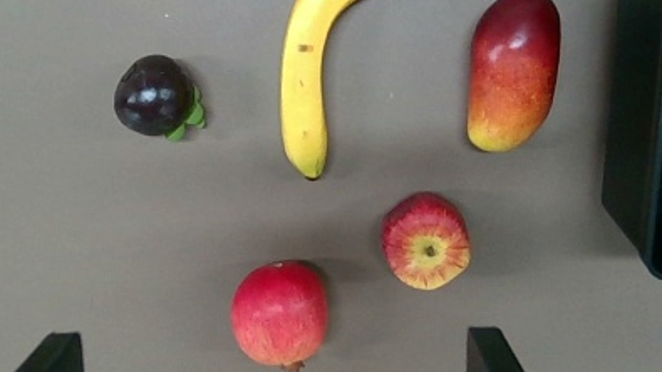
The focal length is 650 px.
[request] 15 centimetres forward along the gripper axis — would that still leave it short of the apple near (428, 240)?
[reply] Yes.
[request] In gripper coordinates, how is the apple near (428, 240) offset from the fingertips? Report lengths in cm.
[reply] You'd move 8.9 centimetres right, 6.8 centimetres down and 30.7 centimetres forward.
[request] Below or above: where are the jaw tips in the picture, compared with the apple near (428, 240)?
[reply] The jaw tips appear below the apple near (428, 240) in the picture.
